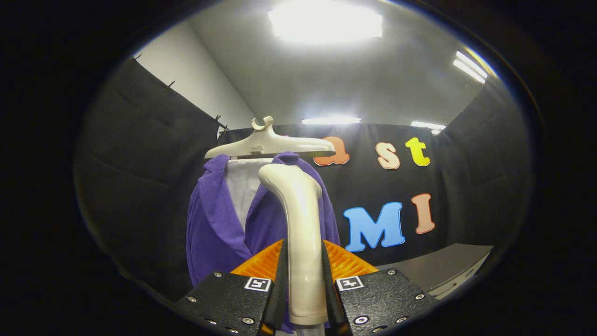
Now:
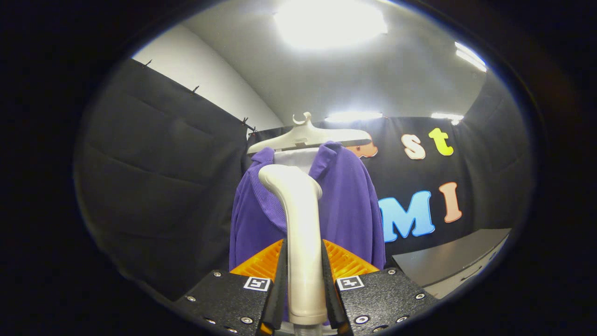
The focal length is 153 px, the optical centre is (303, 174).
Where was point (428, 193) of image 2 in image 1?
[399, 204]
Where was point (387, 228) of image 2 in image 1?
[354, 238]
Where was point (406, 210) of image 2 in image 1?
[375, 220]
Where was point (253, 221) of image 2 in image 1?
[203, 234]
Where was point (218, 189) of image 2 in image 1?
[183, 190]
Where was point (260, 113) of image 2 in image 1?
[234, 111]
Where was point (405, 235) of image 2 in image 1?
[373, 245]
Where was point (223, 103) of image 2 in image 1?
[199, 99]
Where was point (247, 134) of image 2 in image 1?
[218, 133]
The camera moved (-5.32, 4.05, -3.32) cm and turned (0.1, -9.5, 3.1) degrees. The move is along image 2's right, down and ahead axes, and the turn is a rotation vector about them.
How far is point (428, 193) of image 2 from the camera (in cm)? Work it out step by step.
Match in image 1: (399, 204)
Lens distortion: too large to triangulate
Depth ≈ 69.7 cm
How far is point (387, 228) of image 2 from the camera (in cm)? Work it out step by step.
Match in image 1: (354, 238)
Lens distortion: too large to triangulate
Depth ≈ 71.6 cm
